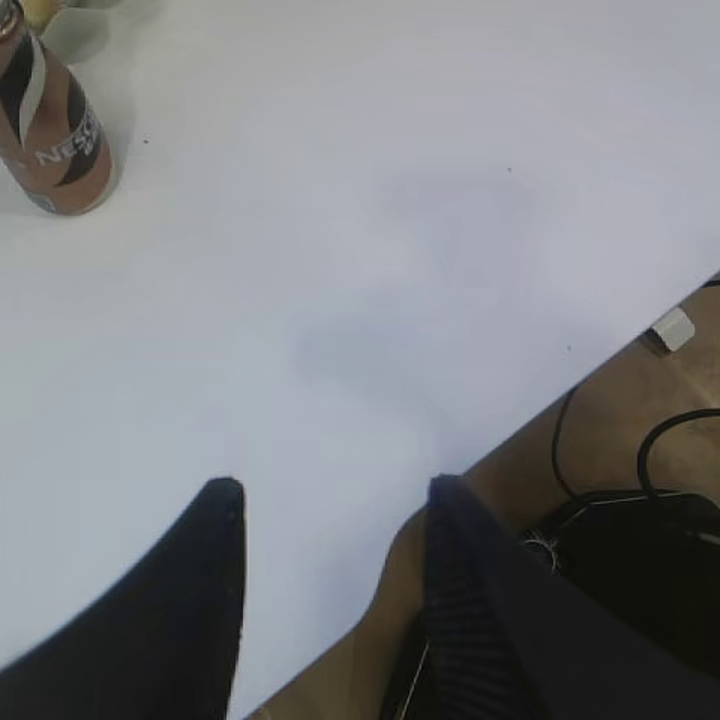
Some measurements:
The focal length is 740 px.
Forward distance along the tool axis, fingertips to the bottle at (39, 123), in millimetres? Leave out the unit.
294
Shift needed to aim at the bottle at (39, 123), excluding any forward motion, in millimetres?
left: 149, up: 37
